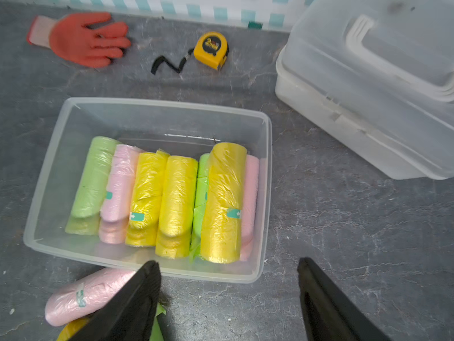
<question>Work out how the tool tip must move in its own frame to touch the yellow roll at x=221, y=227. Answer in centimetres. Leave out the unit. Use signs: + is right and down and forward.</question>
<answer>-0.9, 7.0, 10.8</answer>
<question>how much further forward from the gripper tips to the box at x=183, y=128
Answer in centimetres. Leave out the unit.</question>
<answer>26.3</answer>
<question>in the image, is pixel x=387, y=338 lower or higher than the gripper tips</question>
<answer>lower</answer>
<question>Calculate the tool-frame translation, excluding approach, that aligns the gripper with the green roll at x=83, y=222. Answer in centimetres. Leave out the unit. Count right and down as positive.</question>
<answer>-21.2, 10.6</answer>
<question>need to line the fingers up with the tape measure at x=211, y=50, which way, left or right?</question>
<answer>left</answer>
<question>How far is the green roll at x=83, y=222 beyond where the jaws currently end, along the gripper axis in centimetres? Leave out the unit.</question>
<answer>15.3</answer>
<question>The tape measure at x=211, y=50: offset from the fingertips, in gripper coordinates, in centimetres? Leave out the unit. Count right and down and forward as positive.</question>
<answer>-3.3, -10.8, 35.1</answer>
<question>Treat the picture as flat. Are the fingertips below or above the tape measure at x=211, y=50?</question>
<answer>below</answer>
